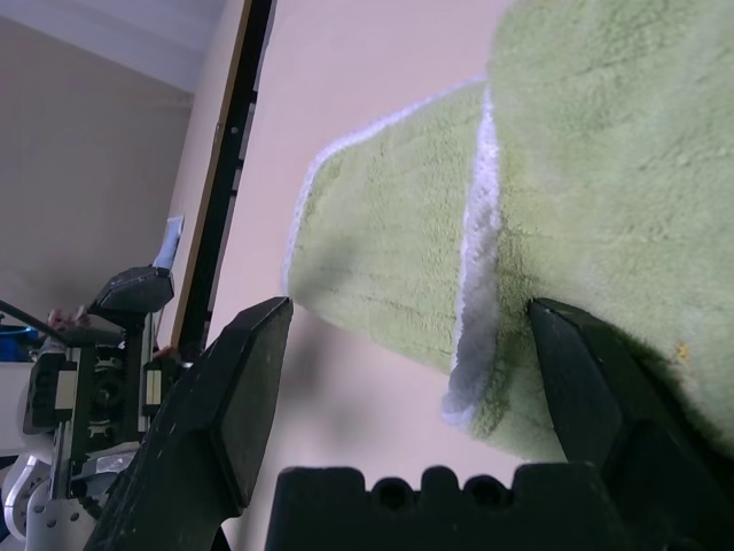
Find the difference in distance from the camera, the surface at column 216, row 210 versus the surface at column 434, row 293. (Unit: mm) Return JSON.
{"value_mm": 791}
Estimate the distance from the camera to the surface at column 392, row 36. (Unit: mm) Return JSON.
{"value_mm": 306}
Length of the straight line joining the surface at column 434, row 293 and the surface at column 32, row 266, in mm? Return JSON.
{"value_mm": 1682}
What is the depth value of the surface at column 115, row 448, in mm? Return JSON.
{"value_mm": 242}
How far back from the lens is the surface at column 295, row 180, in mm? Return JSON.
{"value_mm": 432}
